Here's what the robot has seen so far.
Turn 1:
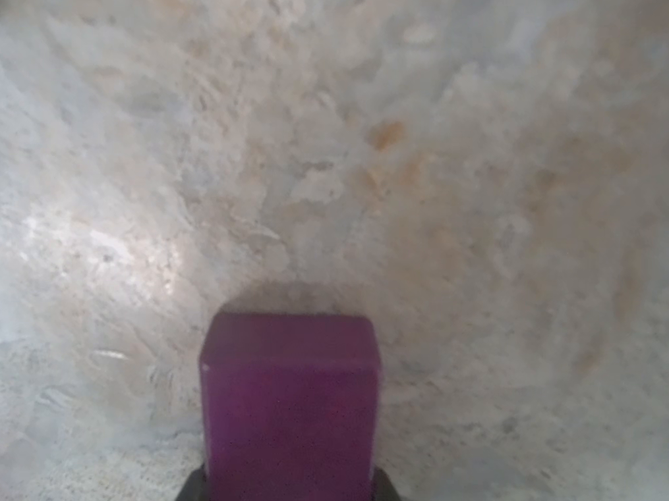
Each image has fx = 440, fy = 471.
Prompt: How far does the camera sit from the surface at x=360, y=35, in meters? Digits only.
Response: 0.067

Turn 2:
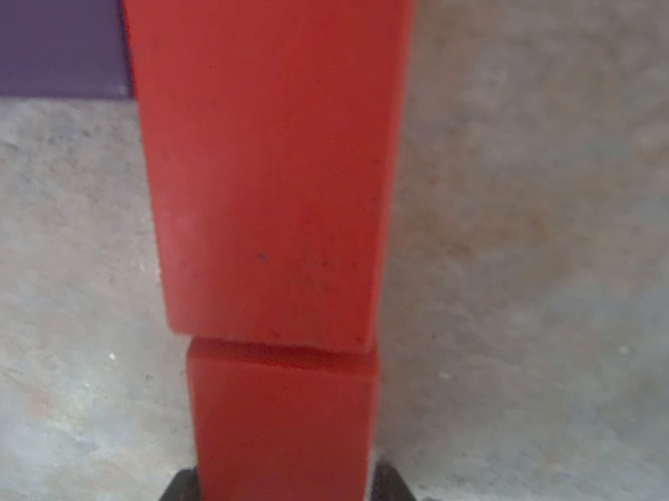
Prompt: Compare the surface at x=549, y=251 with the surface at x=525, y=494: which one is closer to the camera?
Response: surface at x=549, y=251

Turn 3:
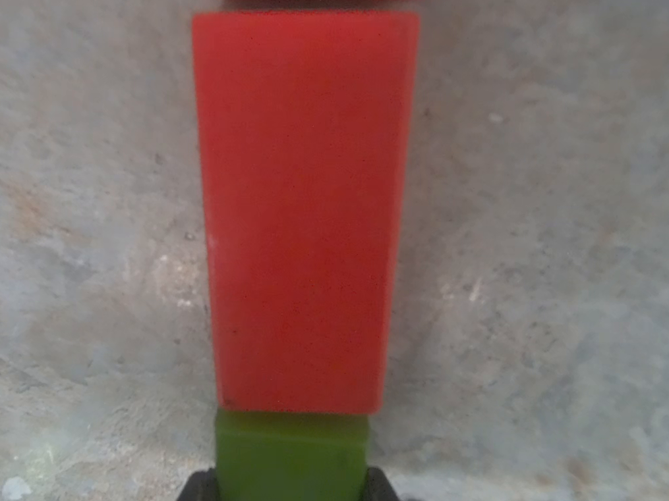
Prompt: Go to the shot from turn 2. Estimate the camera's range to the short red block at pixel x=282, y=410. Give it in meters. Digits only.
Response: 0.071

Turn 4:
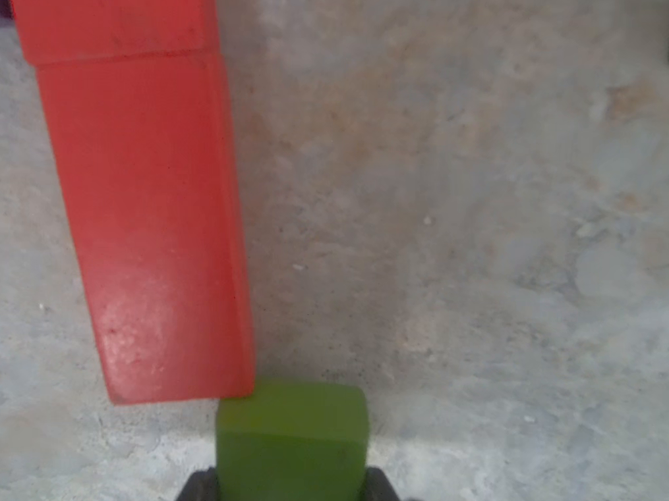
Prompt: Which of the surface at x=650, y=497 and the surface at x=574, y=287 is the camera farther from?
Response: surface at x=650, y=497

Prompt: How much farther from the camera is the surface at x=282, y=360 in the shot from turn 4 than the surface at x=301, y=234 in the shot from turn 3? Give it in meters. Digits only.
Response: 0.039

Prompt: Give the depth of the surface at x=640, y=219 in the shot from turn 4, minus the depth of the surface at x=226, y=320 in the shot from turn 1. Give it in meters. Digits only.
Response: 0.020

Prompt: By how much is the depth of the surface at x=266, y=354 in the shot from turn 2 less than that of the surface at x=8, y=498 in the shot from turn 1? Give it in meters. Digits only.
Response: 0.034

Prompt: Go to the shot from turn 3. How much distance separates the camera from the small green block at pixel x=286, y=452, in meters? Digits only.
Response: 0.086

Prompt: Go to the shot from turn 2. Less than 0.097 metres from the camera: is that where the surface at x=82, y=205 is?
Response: Yes

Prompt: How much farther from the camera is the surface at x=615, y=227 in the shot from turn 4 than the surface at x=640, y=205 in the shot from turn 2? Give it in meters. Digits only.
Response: 0.029

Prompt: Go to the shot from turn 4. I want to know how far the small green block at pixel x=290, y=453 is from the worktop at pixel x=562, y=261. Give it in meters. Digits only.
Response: 0.068

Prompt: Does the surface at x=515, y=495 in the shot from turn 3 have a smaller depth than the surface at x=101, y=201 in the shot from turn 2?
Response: No

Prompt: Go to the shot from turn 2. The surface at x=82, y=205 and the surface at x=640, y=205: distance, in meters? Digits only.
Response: 0.087

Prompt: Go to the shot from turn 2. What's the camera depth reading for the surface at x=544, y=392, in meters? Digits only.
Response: 0.087

